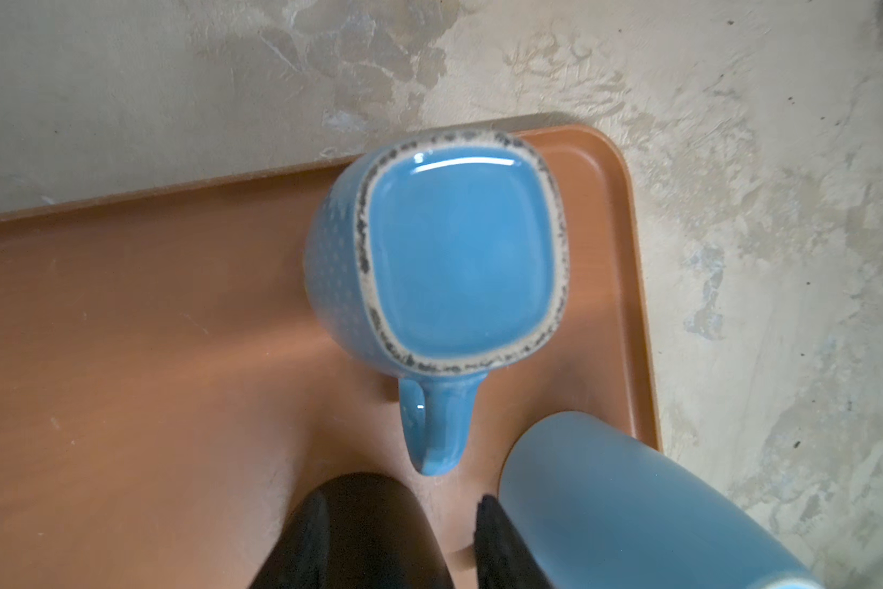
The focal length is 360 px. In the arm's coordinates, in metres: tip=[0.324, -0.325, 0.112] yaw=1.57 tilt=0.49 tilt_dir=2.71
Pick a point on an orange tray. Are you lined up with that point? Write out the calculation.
Orange tray: at (85, 334)
Spot straight below the gripper: (369, 413)
Gap right in the picture ≈ -0.122 m
Gap up in the picture ≈ 0.041 m
Picture right, in the arm's axes = (cos(yaw), sin(yaw)) = (cos(1.57), sin(1.57)) = (0.001, 1.000)
Picture up, in the arm's axes = (-sin(yaw), cos(yaw)) = (-1.000, 0.001)
Move = gap right * picture right + gap up * picture up = -0.122 * (0.001, 1.000) + 0.041 * (-1.000, 0.001) = (-0.041, -0.122) m
Goal = tip + move = (0.324, -0.325) + (-0.041, -0.122) = (0.283, -0.447) m
Length of the move = sqrt((-0.041)^2 + (-0.122)^2) = 0.129 m
Lined up (within 0.02 m)? 0.129 >= 0.02, so no
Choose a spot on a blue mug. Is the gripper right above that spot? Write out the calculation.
Blue mug: at (453, 251)
Spot straight below the gripper: (369, 413)
Gap right in the picture ≈ 0.007 m
Gap up in the picture ≈ 0.063 m
Picture right, in the arm's axes = (cos(yaw), sin(yaw)) = (cos(1.57), sin(1.57)) = (0.001, 1.000)
Picture up, in the arm's axes = (-sin(yaw), cos(yaw)) = (-1.000, 0.001)
Move = gap right * picture right + gap up * picture up = 0.007 * (0.001, 1.000) + 0.063 * (-1.000, 0.001) = (-0.063, 0.007) m
Goal = tip + move = (0.324, -0.325) + (-0.063, 0.007) = (0.261, -0.318) m
Length of the move = sqrt((-0.063)^2 + 0.007^2) = 0.063 m
Lined up (within 0.02 m)? 0.063 >= 0.02, so no
